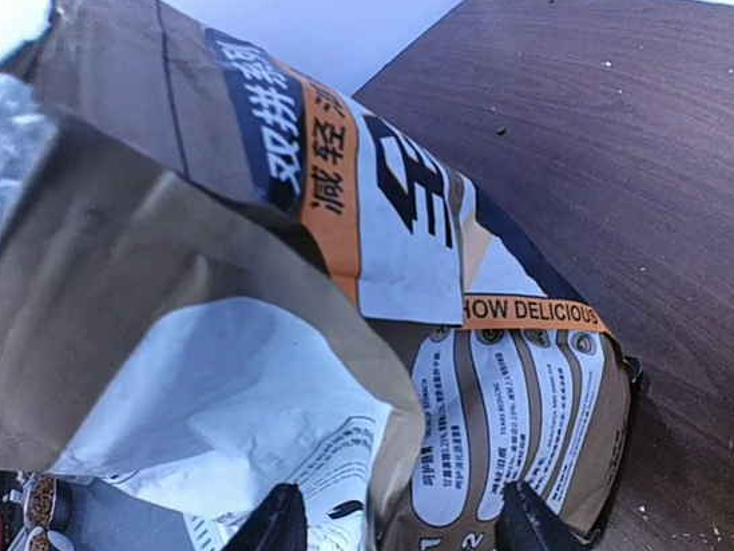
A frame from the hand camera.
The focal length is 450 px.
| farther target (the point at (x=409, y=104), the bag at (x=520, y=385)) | The point at (x=409, y=104) |
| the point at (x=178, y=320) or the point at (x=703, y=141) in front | The point at (x=178, y=320) |
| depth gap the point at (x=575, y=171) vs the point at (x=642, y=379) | 0.115 metres |
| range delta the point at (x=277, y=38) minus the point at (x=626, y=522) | 0.417 metres |
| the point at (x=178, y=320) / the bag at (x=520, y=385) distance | 0.121 metres |
